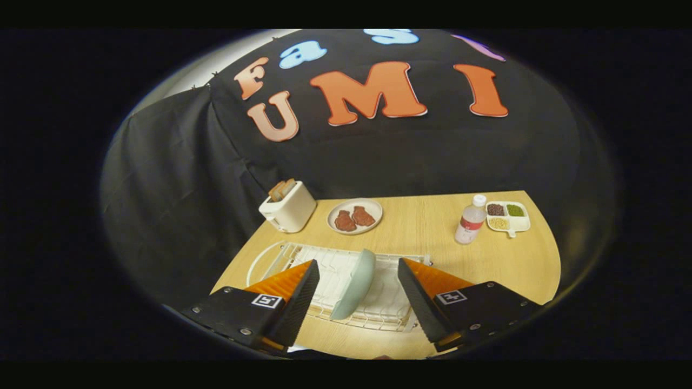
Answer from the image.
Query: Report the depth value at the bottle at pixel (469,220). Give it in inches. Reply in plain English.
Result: The bottle at pixel (469,220) appears at a camera distance of 13.2 in.
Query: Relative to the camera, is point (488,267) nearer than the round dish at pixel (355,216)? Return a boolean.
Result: True
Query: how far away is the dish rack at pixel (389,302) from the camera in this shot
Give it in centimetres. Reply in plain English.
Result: Relative to the camera, the dish rack at pixel (389,302) sits at a depth of 33.8 cm.
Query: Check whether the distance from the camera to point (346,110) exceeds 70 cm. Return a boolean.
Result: False
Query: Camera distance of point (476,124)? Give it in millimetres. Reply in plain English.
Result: Along the camera's viewing axis, point (476,124) is 410 mm out.
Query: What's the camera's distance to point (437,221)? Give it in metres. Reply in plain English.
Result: The depth of point (437,221) is 0.504 m.
